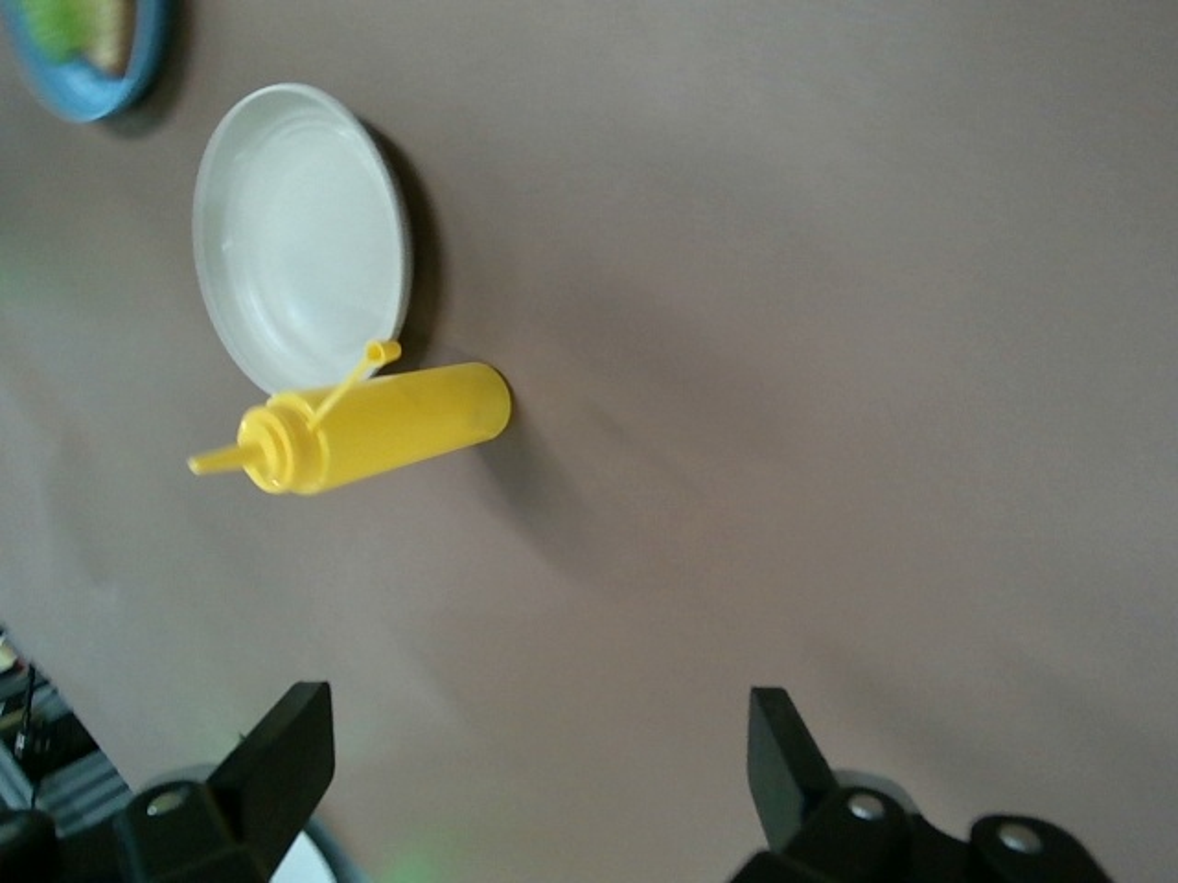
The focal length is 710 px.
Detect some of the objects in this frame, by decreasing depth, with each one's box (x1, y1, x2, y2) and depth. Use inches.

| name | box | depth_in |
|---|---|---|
| blue plate | [0, 0, 173, 123] | 22.0 |
| white plate | [193, 85, 410, 394] | 19.0 |
| yellow squeeze bottle | [188, 342, 512, 495] | 11.8 |

